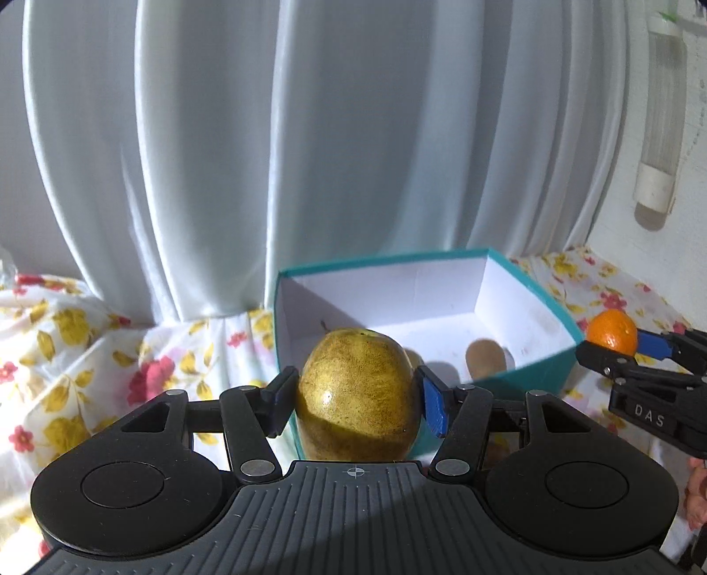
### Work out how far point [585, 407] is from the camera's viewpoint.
Around 31.6 cm.

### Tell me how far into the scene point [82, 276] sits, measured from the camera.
Around 37.1 cm.

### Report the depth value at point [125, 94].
Around 27.3 cm.

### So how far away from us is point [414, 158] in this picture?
Around 44.5 cm.

